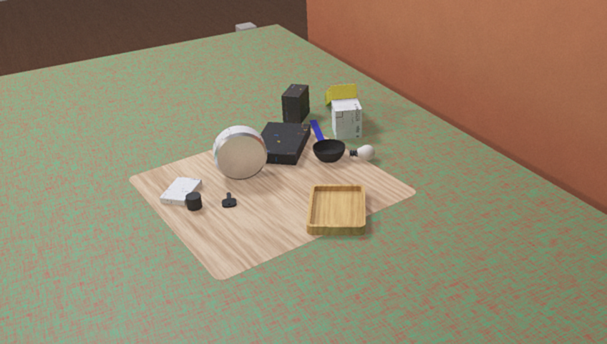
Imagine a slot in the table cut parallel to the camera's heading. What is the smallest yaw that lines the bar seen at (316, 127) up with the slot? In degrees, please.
8 degrees
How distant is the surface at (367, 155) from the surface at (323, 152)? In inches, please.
3.2 inches
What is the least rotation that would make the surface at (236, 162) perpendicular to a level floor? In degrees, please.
0 degrees
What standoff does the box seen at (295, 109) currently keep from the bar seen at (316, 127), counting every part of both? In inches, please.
0.5 inches
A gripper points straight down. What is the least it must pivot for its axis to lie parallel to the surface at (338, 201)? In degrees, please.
90 degrees
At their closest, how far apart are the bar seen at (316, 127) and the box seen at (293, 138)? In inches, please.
0.3 inches
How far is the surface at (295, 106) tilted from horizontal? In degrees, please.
90 degrees
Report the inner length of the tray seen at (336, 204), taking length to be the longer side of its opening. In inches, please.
4.0 inches
